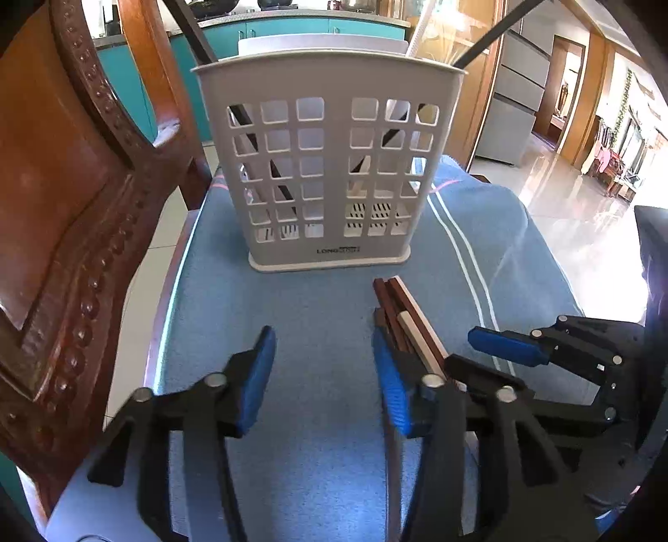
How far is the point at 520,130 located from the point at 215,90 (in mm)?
2019

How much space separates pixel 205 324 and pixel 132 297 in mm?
841

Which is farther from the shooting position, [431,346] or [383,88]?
[431,346]

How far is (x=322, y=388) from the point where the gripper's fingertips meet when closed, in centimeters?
4.1

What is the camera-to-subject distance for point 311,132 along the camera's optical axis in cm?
12.1

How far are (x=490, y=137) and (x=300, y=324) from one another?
181.2 cm

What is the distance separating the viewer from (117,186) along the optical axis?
0.384ft

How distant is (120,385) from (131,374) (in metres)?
0.06

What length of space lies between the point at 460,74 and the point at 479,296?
17.0 centimetres

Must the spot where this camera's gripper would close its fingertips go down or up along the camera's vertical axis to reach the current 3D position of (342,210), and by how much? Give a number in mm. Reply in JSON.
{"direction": "up", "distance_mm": 74}

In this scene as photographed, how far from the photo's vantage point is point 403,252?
20.7 centimetres

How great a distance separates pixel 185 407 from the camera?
0.07 meters

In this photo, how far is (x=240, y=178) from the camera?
137 mm

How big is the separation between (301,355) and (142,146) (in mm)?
188

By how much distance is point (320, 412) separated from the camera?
0.444ft

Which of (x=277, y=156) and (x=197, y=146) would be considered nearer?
(x=277, y=156)

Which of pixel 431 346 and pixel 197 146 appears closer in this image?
pixel 431 346

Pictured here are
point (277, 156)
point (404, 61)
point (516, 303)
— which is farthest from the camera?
point (516, 303)

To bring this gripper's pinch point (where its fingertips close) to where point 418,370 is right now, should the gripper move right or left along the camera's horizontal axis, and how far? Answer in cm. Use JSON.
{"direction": "right", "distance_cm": 3.4}

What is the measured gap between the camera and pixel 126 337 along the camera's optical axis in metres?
0.65

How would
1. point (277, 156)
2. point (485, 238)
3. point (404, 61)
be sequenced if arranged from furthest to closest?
point (485, 238), point (277, 156), point (404, 61)

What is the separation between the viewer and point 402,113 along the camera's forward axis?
0.383ft

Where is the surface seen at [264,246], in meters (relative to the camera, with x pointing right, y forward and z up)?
(-0.044, 0.184, 0.017)

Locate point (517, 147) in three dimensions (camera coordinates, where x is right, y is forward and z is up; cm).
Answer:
(141.2, 131.5, 89.7)

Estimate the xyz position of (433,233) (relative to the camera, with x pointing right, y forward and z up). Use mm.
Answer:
(106, 232, 35)

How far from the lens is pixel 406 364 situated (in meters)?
0.09

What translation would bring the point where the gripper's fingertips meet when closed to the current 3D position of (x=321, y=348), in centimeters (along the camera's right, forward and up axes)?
(-0.2, 3.2, -1.7)
